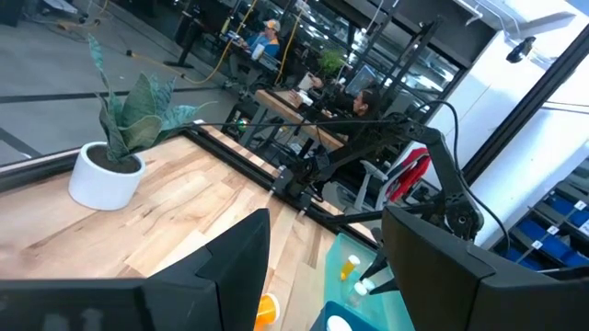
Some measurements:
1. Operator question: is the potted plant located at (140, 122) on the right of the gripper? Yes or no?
No.
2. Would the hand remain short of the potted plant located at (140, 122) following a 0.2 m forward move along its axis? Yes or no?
Yes.
